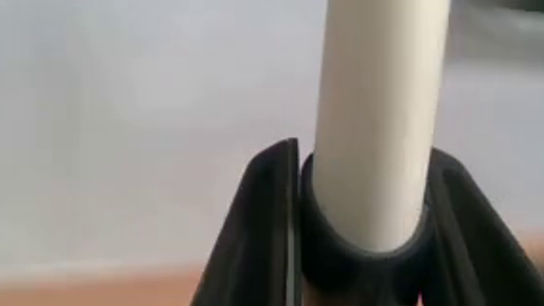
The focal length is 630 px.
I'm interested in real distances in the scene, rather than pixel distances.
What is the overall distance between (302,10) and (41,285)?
1.445 ft

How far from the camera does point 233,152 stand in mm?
740

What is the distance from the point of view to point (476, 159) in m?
0.88

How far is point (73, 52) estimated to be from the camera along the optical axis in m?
0.63

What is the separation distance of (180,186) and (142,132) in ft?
0.28

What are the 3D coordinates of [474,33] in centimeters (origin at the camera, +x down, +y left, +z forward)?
(-14.9, -25.4, 77.3)

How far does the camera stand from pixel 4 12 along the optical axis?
0.59 meters

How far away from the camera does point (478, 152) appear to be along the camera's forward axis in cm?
87.7

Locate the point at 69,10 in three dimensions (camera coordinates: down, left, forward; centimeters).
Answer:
(-13.3, 18.8, 60.6)

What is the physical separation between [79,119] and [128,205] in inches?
4.84

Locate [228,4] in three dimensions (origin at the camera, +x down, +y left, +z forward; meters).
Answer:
(-0.151, 0.043, 0.653)

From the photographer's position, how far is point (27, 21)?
599 millimetres

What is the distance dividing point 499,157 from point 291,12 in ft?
1.38

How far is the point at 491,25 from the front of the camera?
780mm

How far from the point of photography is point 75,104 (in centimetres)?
65.2

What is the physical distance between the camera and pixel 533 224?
1018 mm
